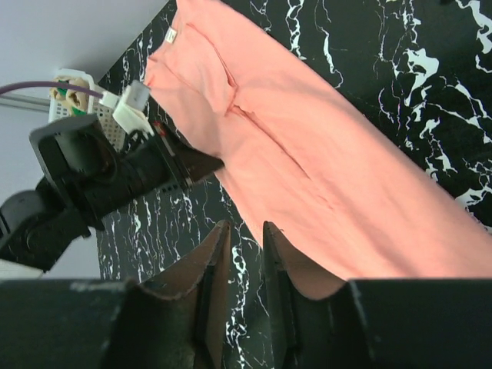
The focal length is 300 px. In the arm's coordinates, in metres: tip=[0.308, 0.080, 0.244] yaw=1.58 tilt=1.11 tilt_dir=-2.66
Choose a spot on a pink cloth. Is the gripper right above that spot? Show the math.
Pink cloth: at (311, 169)
Going straight down, the gripper lands at: (389, 214)
Offset right in the image ≈ -0.091 m
Offset up in the image ≈ 0.054 m
Image right, in the arm's axes = (cos(yaw), sin(yaw)) = (cos(1.58), sin(1.58)) = (-0.009, 1.000)
Image up, in the arm's axes = (-sin(yaw), cos(yaw)) = (-1.000, -0.009)
Move = offset right · image right + offset up · image up = -0.091 · (-0.009, 1.000) + 0.054 · (-1.000, -0.009) = (-0.053, -0.091) m
Target = tip + move = (0.308, 0.080) + (-0.053, -0.091) = (0.255, -0.011) m
Distance to move = √((-0.053)² + (-0.091)²) = 0.105 m
Lined up (within 0.02 m)? 0.105 ≥ 0.02, so no
